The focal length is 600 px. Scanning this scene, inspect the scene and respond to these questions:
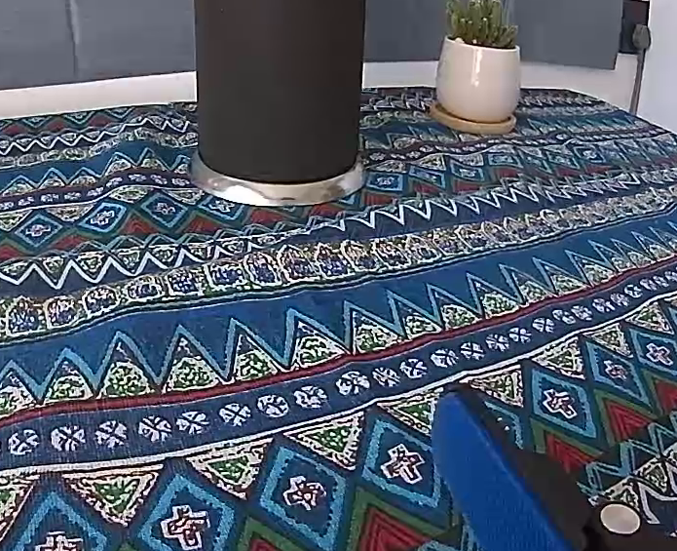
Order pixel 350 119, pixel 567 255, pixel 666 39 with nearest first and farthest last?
1. pixel 567 255
2. pixel 350 119
3. pixel 666 39

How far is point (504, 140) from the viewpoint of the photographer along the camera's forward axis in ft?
1.601

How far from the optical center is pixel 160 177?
36.8 cm

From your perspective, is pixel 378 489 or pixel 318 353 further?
pixel 318 353

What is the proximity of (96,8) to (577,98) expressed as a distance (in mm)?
558

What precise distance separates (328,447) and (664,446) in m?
0.131

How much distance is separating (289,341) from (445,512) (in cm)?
9.9

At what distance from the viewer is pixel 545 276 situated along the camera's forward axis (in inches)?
12.01

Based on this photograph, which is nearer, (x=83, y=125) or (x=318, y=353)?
(x=318, y=353)

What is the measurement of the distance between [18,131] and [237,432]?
0.363 meters

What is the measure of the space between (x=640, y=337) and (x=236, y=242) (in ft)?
0.694

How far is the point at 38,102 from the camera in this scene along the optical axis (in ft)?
1.833

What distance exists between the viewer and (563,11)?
76.1cm

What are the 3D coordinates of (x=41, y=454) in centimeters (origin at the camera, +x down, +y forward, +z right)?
(6.1, 17.2, -9.3)

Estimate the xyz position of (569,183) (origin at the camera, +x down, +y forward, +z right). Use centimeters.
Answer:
(-6.3, 42.5, 17.6)

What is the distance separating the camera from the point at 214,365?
0.738ft

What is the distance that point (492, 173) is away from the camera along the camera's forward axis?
0.420 metres

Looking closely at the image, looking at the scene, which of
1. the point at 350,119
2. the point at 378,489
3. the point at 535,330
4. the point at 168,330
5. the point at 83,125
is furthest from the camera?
the point at 83,125

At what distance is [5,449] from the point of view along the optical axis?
170 millimetres

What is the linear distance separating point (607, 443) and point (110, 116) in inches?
17.31

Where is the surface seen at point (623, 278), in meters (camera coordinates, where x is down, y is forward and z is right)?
(0.005, 0.307, 0.160)

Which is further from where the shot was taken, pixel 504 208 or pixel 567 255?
pixel 504 208

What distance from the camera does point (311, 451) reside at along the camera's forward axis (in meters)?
0.193
